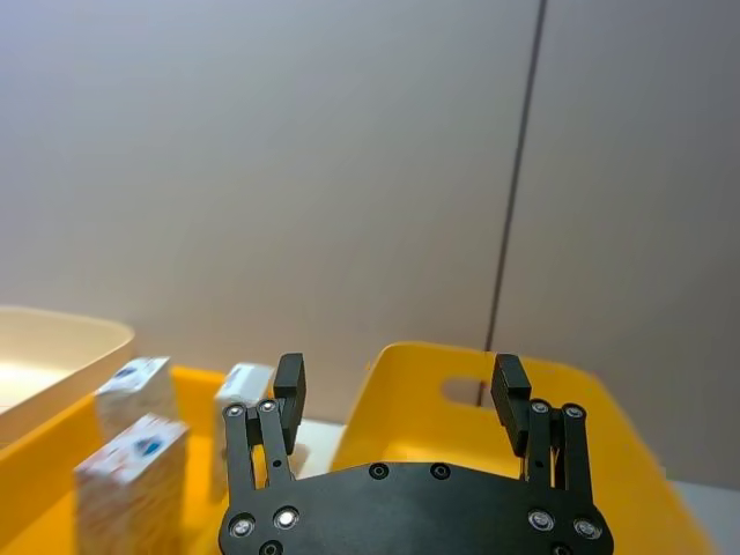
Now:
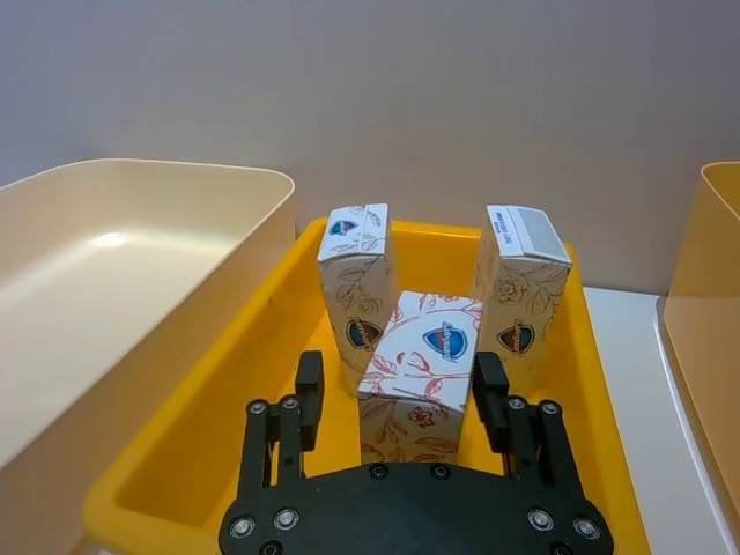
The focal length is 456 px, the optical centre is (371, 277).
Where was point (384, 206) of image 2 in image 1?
[166, 358]
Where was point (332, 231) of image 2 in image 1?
[117, 374]
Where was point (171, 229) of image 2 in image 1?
[32, 363]
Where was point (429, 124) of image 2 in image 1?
[233, 302]
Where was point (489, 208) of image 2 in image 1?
[237, 365]
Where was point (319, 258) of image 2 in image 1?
[96, 391]
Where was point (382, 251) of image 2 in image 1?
[139, 389]
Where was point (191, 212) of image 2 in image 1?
[52, 350]
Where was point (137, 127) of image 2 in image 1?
[21, 282]
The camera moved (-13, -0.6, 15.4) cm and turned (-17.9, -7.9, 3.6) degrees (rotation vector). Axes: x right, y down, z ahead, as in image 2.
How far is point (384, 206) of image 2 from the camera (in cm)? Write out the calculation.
In image 1: (166, 358)
Lens distortion: small
With the camera's turn undone = (166, 358) rotated by (17.9, 7.9, -3.6) degrees = (240, 224)
Shift in x = 240 - 384 = -144 px
Pixels from centre = 240 - 371 = -131 px
Depth = (focal length * move right - pixels from centre * move ahead) / shift = (456 * (-13) - (-131) * 15.4) / (-144) = (-5928 - (-2017.4)) / (-144) = -3910.6 / (-144) = 27.2 cm
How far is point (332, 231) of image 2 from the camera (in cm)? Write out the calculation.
In image 1: (117, 374)
Lens distortion: small
With the camera's turn undone = (117, 374) rotated by (17.9, 7.9, -3.6) degrees = (200, 241)
Shift in x = 200 - 332 = -132 px
Pixels from centre = 200 - 371 = -171 px
Depth = (focal length * move right - pixels from centre * move ahead) / shift = (456 * (-13) - (-171) * 15.4) / (-132) = (-5928 - (-2633.4)) / (-132) = -3294.6 / (-132) = 25.0 cm
